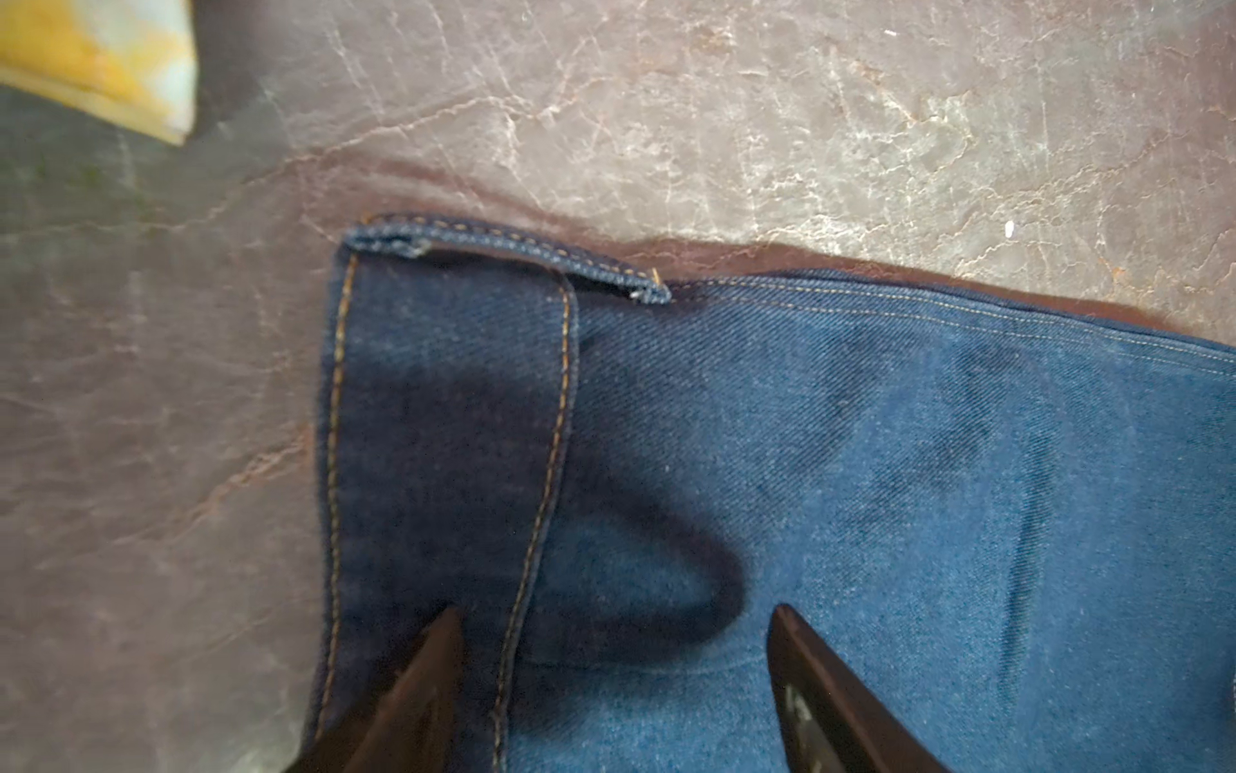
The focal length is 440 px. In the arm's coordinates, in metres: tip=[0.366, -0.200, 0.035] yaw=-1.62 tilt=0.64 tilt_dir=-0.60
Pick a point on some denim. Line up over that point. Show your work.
Denim: at (869, 417)
Going straight down, the gripper lands at: (574, 590)
Error right in the picture ≈ 0.093 m
Error up in the picture ≈ 0.044 m
Picture right, in the arm's axes = (cos(yaw), sin(yaw)) = (cos(-1.62), sin(-1.62)) = (-0.049, -0.999)
Picture up, in the arm's axes = (-sin(yaw), cos(yaw)) = (0.999, -0.049)
Move = error right * picture right + error up * picture up = 0.093 * (-0.049, -0.999) + 0.044 * (0.999, -0.049) = (0.039, -0.095) m
New position = tip + move = (0.366, -0.200) + (0.039, -0.095) = (0.405, -0.295) m
Length of the move = sqrt(0.039^2 + (-0.095)^2) = 0.103 m
Lined up before the move (within 0.02 m)? 0.103 >= 0.02, so no
